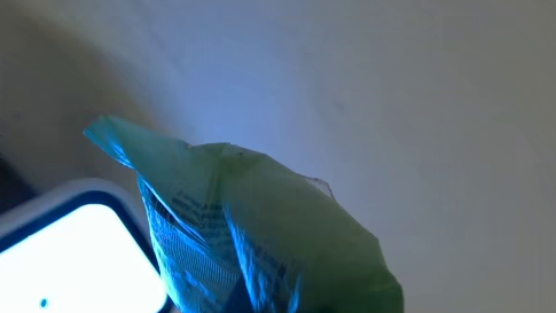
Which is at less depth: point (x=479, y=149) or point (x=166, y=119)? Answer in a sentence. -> Pretty sure it's point (x=479, y=149).
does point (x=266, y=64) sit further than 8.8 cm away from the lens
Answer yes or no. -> Yes.
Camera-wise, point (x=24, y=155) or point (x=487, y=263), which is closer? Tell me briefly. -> Going with point (x=487, y=263).
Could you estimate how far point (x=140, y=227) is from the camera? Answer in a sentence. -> It's about 19.3 cm away.
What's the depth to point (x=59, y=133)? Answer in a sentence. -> Its depth is about 22.6 cm.
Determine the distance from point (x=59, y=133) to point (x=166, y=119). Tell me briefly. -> ~7.4 cm
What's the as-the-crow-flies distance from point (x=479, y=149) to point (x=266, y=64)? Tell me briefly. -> ~10.9 cm
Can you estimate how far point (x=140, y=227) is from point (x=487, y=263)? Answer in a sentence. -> The distance is about 18.6 cm.
